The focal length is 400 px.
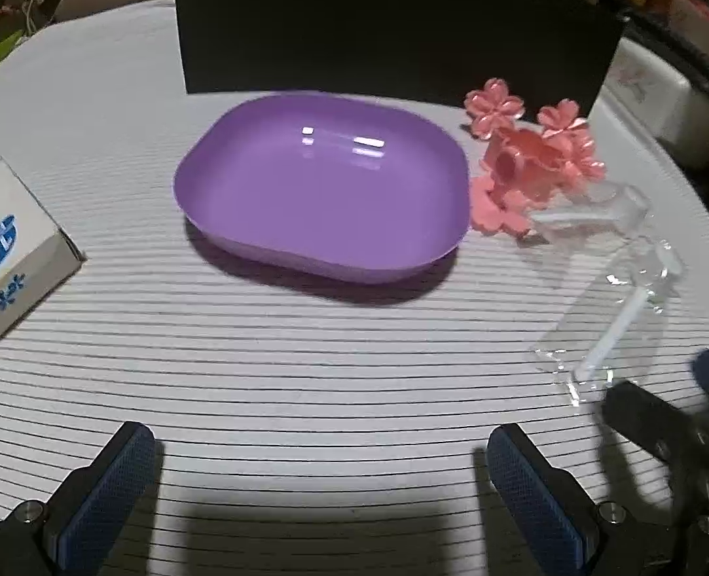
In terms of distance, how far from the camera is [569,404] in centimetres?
13.6

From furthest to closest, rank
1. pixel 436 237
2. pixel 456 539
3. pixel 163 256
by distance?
pixel 436 237 → pixel 163 256 → pixel 456 539

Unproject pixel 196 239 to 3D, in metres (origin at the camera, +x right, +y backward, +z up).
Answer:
(-0.068, -0.164, 0.021)

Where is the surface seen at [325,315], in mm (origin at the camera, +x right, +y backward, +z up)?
(-11, -148, -10)

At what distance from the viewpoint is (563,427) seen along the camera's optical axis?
13.0cm

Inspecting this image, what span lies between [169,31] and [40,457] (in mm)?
447

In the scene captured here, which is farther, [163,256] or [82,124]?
[82,124]

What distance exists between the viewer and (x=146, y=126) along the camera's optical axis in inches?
8.76

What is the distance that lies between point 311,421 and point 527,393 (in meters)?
0.08

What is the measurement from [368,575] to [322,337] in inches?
3.22

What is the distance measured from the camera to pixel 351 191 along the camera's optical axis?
195 mm

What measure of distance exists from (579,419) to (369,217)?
12.6 centimetres

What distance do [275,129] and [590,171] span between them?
19.0 centimetres

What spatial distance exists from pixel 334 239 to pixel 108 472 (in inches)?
5.01

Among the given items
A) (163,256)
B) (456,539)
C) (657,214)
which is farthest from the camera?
(657,214)

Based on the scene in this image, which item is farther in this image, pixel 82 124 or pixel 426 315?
pixel 82 124

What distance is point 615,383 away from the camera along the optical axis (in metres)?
0.14

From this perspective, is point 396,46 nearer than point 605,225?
No

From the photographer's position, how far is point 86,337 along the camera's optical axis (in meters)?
0.13

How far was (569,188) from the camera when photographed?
0.699 ft

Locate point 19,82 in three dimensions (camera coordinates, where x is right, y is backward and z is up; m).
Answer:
(-0.358, -0.283, 0.236)

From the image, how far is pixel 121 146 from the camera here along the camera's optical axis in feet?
0.68

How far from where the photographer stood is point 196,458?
0.11 meters
